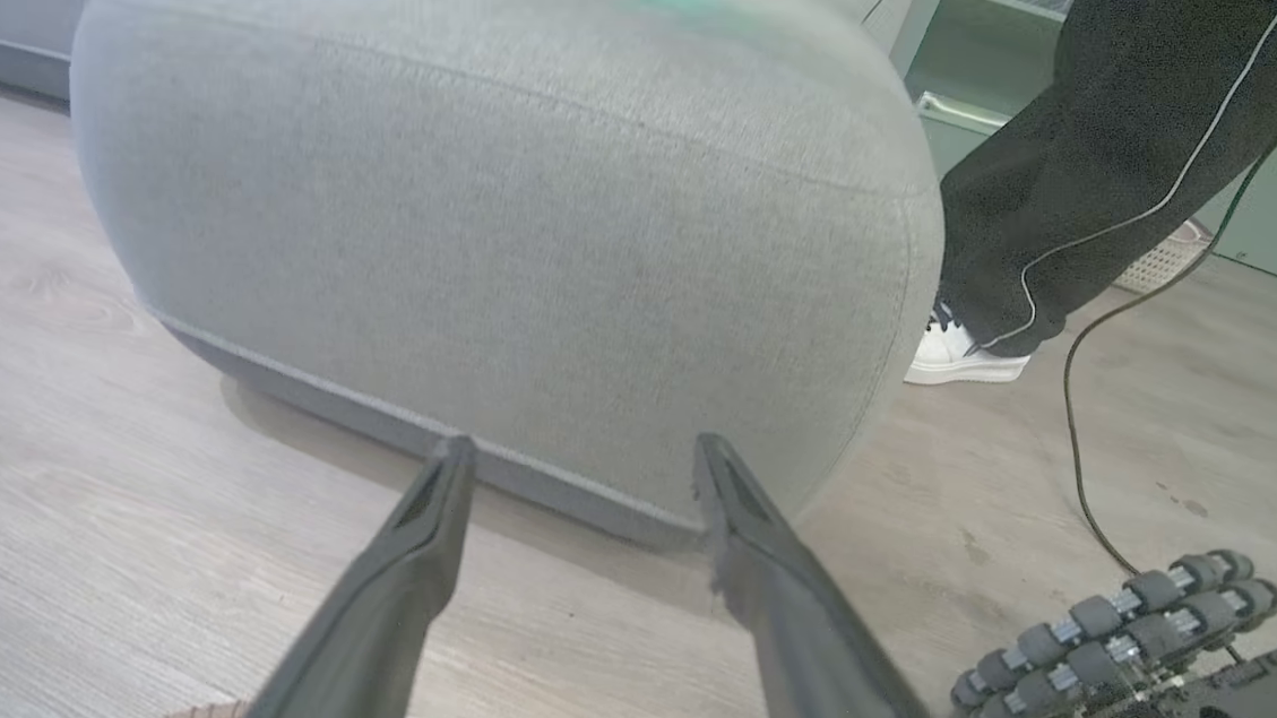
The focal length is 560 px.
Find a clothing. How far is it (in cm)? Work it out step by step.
Pixel: (1073, 167)
Edges: (1055, 59), (1191, 212)
Apparent size = √((1191 - 1055)² + (212 - 59)²) = 205 px
Actual size ≈ 21.0 cm
Depth = focal length × actual size / apparent size = 560 × 21.0 / 205 = 57.4 cm
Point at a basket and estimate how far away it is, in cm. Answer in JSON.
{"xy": [1149, 280], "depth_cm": 114.3}
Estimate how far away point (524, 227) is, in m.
0.273
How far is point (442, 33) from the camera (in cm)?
26.9
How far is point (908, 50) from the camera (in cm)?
124.5
